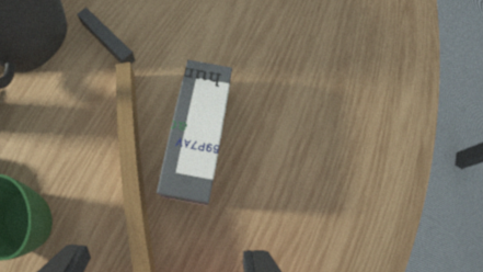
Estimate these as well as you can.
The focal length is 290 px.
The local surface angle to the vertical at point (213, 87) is 90°.
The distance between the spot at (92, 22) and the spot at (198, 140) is 151mm.
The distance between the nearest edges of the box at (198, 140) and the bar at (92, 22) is 50mm.
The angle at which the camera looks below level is 71°.
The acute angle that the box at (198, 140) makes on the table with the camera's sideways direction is 82°.
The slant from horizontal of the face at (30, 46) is 84°.
